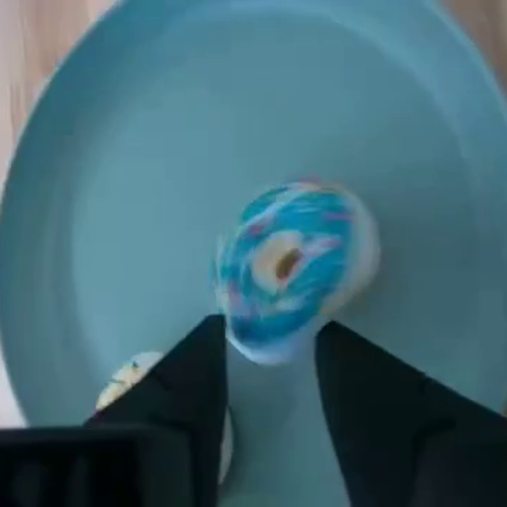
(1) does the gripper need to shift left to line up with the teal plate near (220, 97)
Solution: Yep
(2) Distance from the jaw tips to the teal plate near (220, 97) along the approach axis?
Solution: Approximately 7 centimetres
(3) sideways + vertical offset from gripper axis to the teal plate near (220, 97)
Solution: 2 centimetres to the left and 5 centimetres up
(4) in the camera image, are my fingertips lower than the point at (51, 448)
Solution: Nope
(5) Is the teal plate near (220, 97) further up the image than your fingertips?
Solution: Yep
